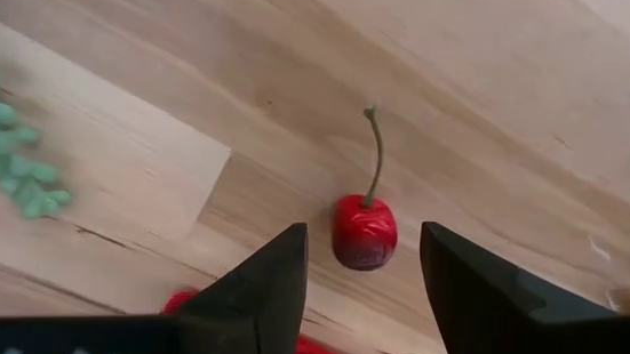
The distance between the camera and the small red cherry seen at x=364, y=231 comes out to 4.3 inches.
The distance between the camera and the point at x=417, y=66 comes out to 4.1 inches.
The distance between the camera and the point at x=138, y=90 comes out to 4.6 inches.
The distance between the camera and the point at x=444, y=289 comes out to 3.4 inches.
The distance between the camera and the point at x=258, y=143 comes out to 4.7 inches.
